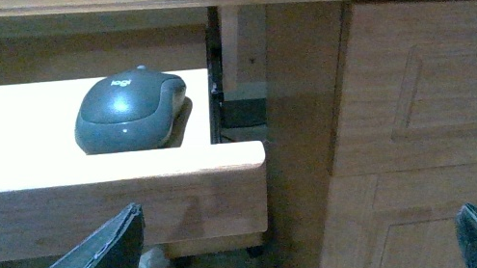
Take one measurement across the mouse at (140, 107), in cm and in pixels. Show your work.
Physical size ≈ 6.0 cm
Endpoints: (78, 113), (182, 104)
Apparent size = sqrt((182 - 78)^2 + (113 - 104)^2) = 104 px
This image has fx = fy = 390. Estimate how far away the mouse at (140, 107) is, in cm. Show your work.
Distance from the camera = focal length * physical size / apparent size = 390 * 6.0 / 104 = 22.5 cm
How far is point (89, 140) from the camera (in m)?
0.202
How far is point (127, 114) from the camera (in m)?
0.208
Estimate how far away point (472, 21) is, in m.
0.360
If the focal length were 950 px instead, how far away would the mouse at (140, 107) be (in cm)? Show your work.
Distance from the camera = focal length * physical size / apparent size = 950 * 6.0 / 104 = 54.8 cm
